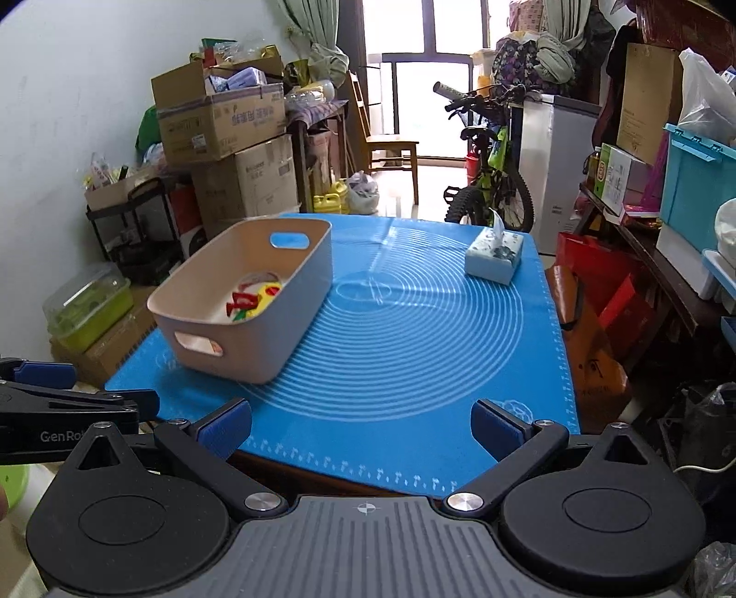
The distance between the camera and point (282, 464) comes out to thirty-five centimetres.
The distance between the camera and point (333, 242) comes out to seventy-six centimetres.
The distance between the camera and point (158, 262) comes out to one hundred thirteen centimetres.
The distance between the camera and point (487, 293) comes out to fifty-eight centimetres.
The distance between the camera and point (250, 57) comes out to one hundred forty-one centimetres.
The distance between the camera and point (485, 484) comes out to six centimetres.
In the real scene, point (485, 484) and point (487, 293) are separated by fifty-six centimetres, point to point.
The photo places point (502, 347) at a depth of forty-seven centimetres.
